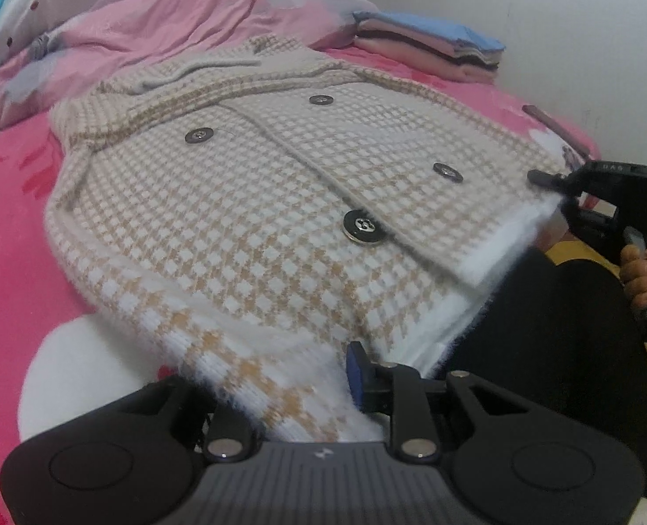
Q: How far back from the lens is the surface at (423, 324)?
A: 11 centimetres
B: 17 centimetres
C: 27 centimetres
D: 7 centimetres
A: B
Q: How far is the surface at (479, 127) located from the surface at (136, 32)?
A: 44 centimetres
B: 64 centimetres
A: B
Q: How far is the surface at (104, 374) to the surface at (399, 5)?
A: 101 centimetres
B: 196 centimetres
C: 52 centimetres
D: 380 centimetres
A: B
